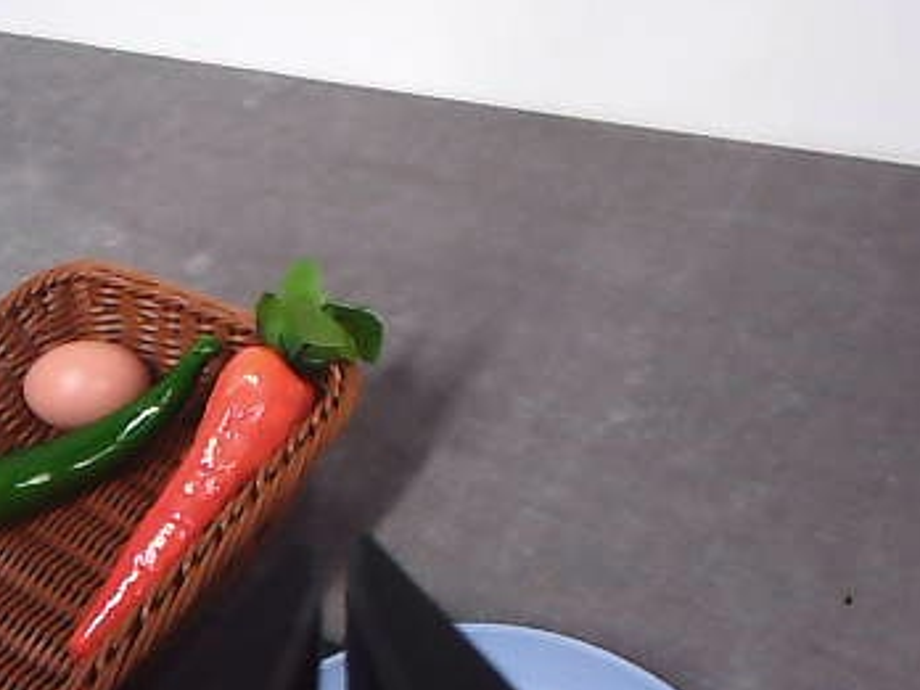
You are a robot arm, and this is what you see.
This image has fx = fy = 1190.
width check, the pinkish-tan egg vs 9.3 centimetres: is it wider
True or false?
False
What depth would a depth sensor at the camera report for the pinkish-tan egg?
Approx. 53.2 centimetres
